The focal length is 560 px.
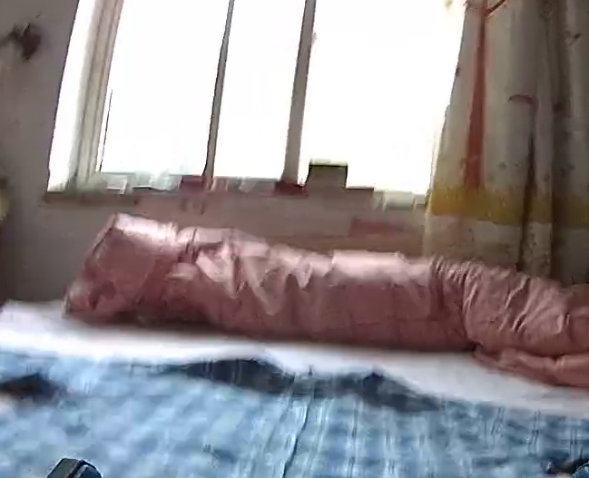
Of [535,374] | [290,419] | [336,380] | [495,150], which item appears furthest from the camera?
[495,150]

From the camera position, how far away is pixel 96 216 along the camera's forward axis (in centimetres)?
165.2

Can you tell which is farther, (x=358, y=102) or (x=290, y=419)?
(x=358, y=102)

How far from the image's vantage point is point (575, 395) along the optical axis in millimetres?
840

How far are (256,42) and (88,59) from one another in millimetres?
597

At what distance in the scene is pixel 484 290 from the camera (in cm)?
115.7

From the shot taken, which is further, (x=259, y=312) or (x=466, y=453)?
(x=259, y=312)

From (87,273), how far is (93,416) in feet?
2.610

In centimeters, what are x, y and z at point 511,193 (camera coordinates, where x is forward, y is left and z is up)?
(134.3, -54.2, 12.3)

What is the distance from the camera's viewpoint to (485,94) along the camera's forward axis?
138.6 cm

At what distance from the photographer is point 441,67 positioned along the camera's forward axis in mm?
1579

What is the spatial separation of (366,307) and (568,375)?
1.534 ft

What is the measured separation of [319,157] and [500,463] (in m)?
1.208

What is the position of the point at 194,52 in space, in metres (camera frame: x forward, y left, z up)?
(1.817, 0.342, 0.637)

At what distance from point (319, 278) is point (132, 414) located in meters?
0.700

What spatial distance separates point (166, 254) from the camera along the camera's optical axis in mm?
1241

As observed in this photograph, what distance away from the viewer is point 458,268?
126.1 cm

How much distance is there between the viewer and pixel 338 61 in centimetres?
175.1

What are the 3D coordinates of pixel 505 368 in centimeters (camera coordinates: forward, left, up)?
(102.4, -41.3, -24.9)

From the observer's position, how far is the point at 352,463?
52.2 cm

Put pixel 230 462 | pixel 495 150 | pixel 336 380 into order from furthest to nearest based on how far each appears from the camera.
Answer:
pixel 495 150 > pixel 336 380 > pixel 230 462

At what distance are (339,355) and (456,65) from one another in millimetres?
858

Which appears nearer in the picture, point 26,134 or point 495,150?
point 495,150
